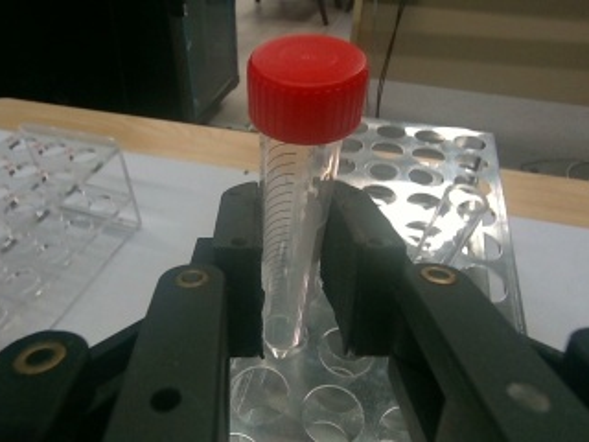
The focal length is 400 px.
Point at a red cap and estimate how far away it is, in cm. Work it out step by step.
Pixel: (308, 69)
Edges: (249, 90), (365, 90)
Apparent span = 365 - 249 = 116 px
Physical span: about 1.8 cm
Depth = focal length * physical span / apparent span = 400 * 1.8 / 116 = 6.2 cm
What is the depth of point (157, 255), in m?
0.280
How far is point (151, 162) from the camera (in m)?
0.368
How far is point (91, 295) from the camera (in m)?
0.253
